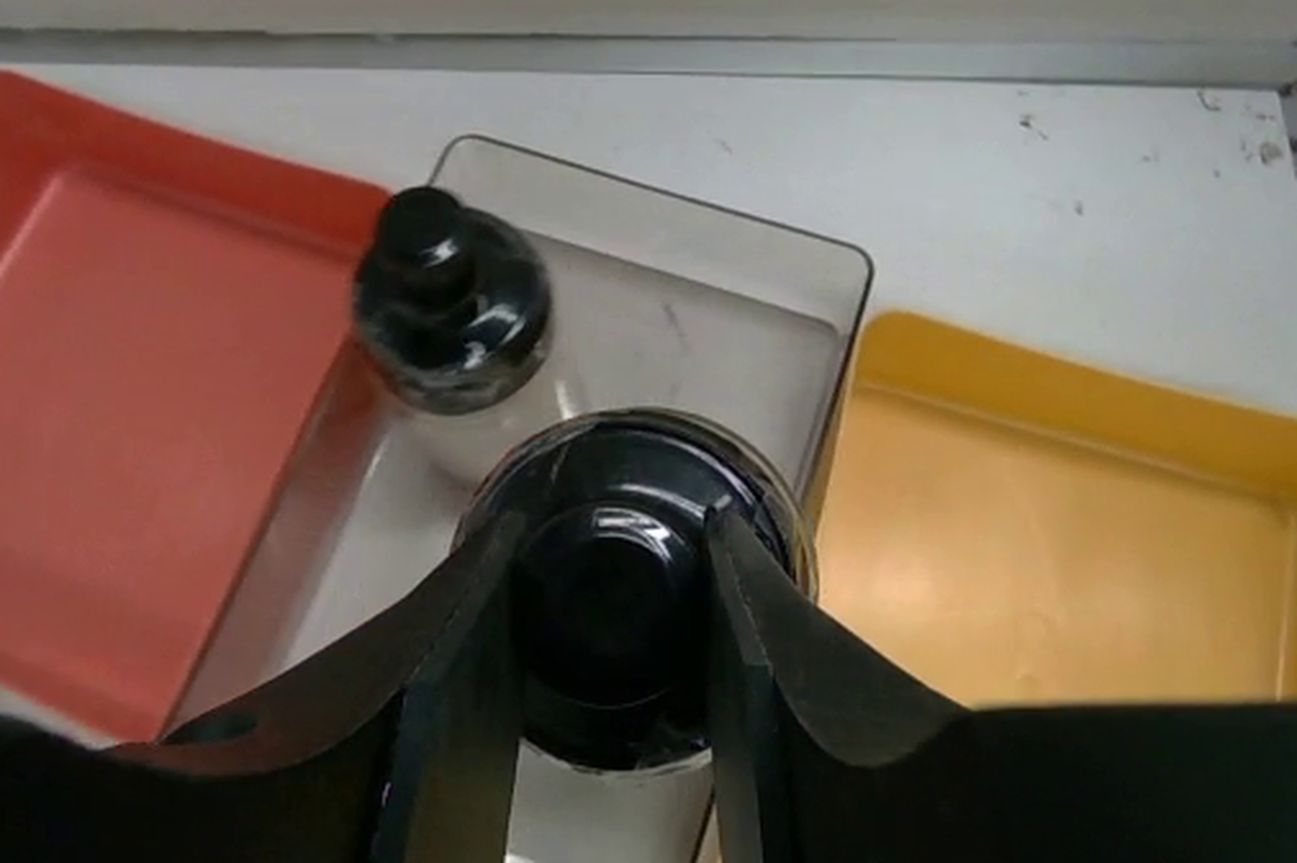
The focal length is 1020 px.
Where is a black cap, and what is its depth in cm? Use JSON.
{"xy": [453, 296], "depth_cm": 26.9}
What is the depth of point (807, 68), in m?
0.454
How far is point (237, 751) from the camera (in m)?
0.064
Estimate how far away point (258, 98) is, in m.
0.442
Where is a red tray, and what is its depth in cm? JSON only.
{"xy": [88, 322], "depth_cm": 40.3}
